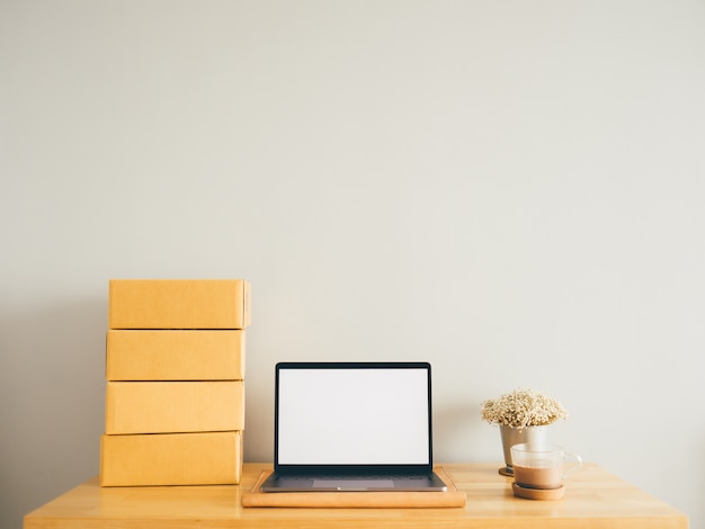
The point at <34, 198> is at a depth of 2.07 meters.
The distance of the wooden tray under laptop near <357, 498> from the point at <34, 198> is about 1.00 meters.
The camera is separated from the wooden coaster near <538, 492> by 1.67 meters.
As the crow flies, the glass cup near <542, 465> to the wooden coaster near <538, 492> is 0.05 meters.
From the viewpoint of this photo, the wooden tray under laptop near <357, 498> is 1.64 meters away.
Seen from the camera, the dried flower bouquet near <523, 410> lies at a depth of 1.87 meters.
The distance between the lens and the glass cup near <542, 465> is 1.69 meters.
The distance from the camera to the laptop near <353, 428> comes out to 1.85 meters.
